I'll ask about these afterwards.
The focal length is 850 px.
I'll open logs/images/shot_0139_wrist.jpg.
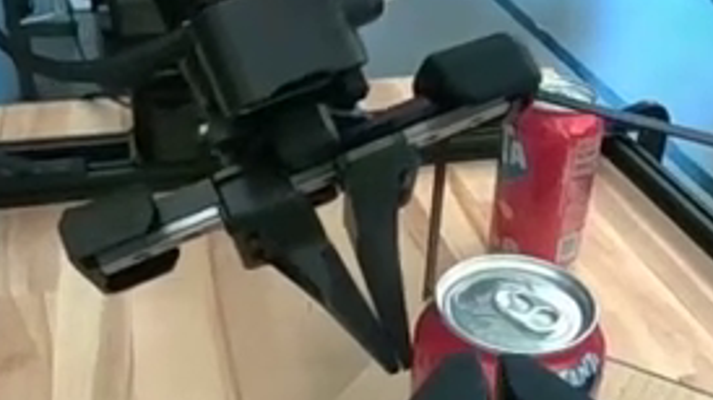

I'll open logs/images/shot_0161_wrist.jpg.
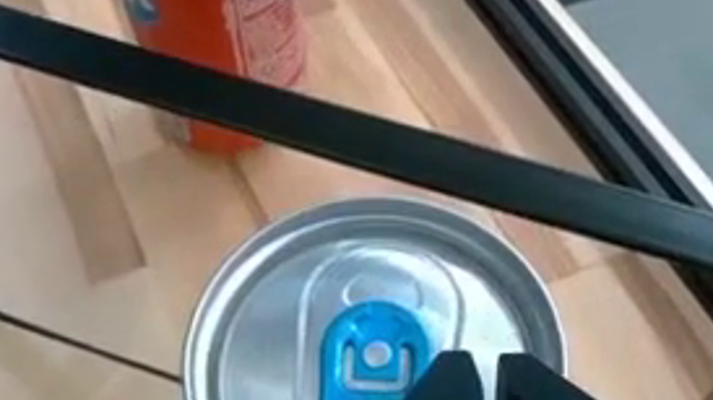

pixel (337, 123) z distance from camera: 139 millimetres.
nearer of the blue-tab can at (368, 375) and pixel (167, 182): The blue-tab can at (368, 375).
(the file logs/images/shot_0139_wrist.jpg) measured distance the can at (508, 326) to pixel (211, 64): 122 millimetres.
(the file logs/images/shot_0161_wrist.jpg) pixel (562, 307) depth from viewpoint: 319 millimetres.
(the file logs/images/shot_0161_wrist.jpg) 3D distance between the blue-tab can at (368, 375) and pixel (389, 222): 25 millimetres.
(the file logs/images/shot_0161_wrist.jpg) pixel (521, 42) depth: 387 millimetres.
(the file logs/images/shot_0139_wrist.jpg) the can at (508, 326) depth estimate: 266 millimetres.
